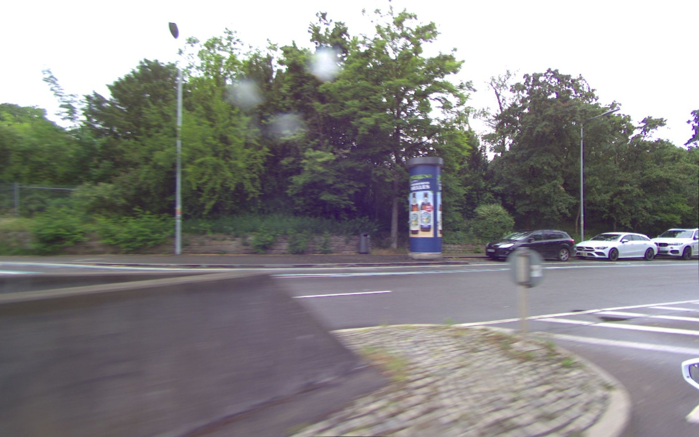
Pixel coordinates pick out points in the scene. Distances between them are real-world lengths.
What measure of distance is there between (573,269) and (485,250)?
507 cm

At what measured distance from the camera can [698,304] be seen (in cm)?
687

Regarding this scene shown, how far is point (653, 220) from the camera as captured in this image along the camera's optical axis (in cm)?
2657

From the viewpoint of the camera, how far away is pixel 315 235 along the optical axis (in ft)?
57.0

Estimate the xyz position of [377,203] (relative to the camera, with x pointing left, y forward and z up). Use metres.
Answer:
(-1.43, 19.96, 0.93)

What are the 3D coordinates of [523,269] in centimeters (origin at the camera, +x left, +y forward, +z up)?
(-190, 397, -52)

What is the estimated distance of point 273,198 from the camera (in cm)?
1897

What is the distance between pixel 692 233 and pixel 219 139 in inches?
1025

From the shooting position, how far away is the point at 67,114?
1568 cm

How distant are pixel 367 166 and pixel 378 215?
469 centimetres

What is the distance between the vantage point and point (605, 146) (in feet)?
80.5

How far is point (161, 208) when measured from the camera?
17.0 metres

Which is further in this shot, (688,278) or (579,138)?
(579,138)

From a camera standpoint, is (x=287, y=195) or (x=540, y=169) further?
(x=540, y=169)

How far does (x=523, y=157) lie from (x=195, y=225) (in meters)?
19.7

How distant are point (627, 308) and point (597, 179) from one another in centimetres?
2063

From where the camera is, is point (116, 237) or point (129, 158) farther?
point (129, 158)

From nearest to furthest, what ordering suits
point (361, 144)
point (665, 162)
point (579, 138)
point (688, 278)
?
1. point (688, 278)
2. point (361, 144)
3. point (579, 138)
4. point (665, 162)

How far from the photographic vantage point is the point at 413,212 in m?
15.2

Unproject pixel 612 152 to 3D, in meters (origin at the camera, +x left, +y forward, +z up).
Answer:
(-18.62, 25.68, 4.77)

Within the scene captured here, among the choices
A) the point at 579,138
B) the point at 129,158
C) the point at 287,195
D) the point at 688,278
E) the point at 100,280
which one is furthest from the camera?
the point at 579,138

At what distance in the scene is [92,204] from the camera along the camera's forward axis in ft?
49.5

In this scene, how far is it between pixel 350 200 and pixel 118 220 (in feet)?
34.2
